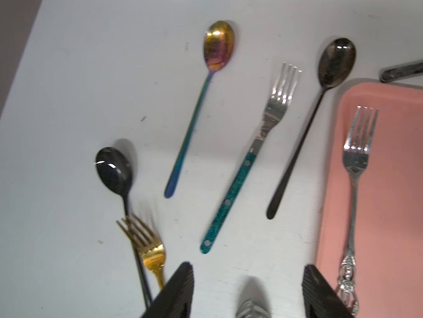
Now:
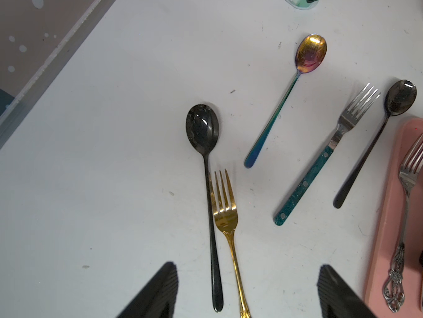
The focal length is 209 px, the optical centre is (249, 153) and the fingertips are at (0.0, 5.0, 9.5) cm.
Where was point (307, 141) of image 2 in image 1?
[230, 150]
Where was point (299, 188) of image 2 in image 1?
[222, 209]
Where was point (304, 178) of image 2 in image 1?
[226, 196]
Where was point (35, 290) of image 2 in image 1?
out of view
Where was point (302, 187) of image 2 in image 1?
[225, 207]
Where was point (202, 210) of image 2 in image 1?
[130, 252]
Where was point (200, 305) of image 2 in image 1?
out of view
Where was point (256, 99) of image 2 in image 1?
[169, 119]
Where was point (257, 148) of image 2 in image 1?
[176, 175]
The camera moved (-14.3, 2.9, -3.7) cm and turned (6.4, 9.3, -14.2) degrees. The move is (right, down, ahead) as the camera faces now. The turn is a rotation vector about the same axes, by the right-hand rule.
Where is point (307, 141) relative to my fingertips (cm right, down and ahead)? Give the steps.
Same point in image 1: (230, 150)
Lens distortion: small
With the camera's turn undone = (230, 150) rotated by (-6.4, -9.3, 14.2) degrees = (194, 164)
Shift in x = 194 - 307 = -113 px
Pixels from centre = 194 - 249 = -55 px
Depth = (focal length × move right - pixels from centre × move ahead) / shift = (209 × (-14.3) - (-55) × (-3.7)) / (-113) = (-2988.7 - 203.5) / (-113) = -3192.2 / (-113) = 28.2 cm
Right of the camera = (x - centre x) × depth / focal length = (307 - 249) × 28.2 / 209 = 7.8 cm
Down from the camera = (y - centre y) × depth / focal length = (141 - 153) × 28.2 / 209 = -1.6 cm
Offset = (right, down, depth) - fingertips = (7.8, -1.6, 28.2) - (0.0, 5.0, 9.5) = (7.8, -6.6, 18.7) cm
Is that point where the fingertips would close? no
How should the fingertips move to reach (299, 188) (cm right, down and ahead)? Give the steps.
Same point in image 1: (222, 209)
Lens distortion: small
With the camera's turn undone = (222, 209) rotated by (-6.4, -9.3, 14.2) degrees = (168, 224)
Shift in x = 168 - 299 = -131 px
Pixels from centre = 168 - 249 = -81 px
Depth = (focal length × move right - pixels from centre × move ahead) / shift = (209 × (-14.3) - (-81) × (-3.7)) / (-131) = (-2988.7 - 299.7) / (-131) = -3288.4 / (-131) = 25.1 cm
Right of the camera ≈ 6.0 cm
Down from the camera ≈ 3.9 cm
Offset = (right, down, depth) - fingertips = (6.0, 3.9, 25.1) - (0.0, 5.0, 9.5) = (6.0, -1.1, 15.6) cm
Is that point where the fingertips would close? no
